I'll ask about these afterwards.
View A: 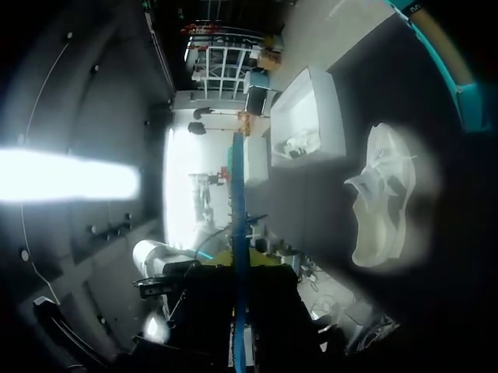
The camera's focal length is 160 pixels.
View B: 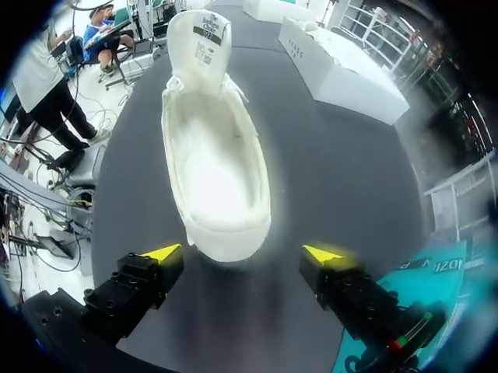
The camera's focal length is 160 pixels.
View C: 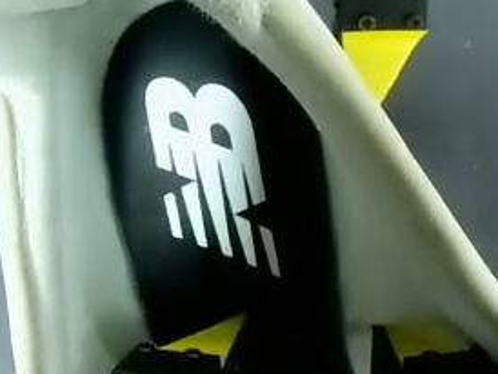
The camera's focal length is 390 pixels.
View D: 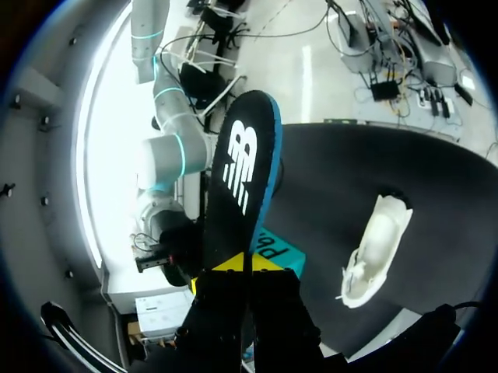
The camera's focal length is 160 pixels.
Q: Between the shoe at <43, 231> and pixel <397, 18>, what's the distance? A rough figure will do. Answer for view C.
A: 0.1 m
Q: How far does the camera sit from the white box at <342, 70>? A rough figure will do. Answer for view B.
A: 0.2 m
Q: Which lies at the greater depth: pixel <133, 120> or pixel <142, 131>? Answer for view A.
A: pixel <142, 131>
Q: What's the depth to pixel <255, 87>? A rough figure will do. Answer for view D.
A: 1.8 m
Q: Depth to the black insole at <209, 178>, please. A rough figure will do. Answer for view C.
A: 0.1 m
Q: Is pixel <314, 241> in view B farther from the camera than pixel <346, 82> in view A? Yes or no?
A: no
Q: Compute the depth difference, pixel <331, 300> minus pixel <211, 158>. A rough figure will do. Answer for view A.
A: -3.2 m
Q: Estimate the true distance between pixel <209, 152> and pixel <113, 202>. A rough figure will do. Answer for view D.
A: 3.0 m
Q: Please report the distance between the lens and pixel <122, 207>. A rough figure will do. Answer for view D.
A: 2.3 m
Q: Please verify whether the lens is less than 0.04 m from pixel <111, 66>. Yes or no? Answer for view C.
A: no
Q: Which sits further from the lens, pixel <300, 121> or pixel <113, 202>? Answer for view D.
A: pixel <113, 202>
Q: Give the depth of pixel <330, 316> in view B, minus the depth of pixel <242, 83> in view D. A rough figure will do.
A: -1.9 m
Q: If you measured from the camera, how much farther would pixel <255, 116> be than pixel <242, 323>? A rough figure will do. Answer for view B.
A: 0.1 m
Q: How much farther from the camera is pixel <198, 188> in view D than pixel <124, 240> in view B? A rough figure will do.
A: 3.0 m
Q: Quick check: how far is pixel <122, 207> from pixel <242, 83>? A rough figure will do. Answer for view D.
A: 2.9 m
